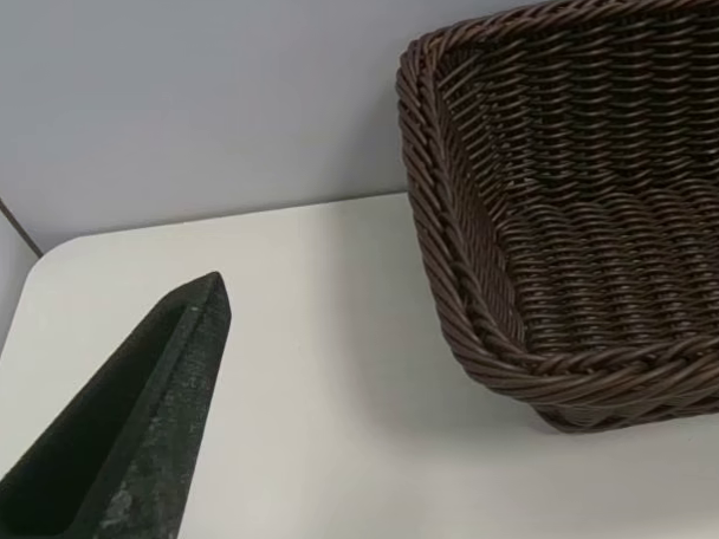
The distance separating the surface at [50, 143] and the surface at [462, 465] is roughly 269 mm.
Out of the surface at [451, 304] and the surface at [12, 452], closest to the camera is the surface at [451, 304].
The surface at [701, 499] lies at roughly 288 mm from the camera.
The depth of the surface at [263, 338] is 388 mm.
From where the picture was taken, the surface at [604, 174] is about 390 mm away.
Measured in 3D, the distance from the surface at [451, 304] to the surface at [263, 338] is 160 mm.
